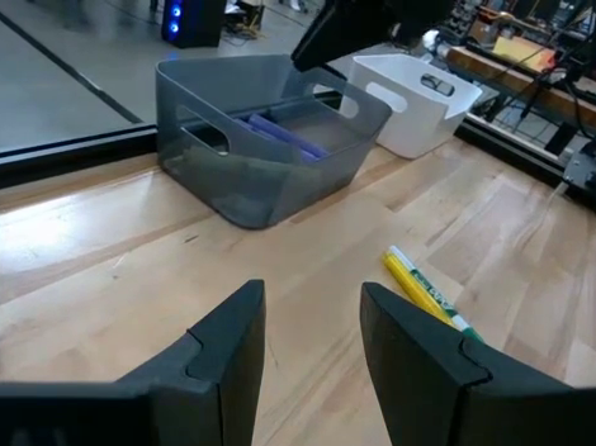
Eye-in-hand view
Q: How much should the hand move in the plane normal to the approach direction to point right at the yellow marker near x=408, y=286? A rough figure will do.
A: Shift 9 cm to the right and 9 cm down.
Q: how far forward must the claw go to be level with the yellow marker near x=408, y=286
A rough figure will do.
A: About 19 cm, forward only.
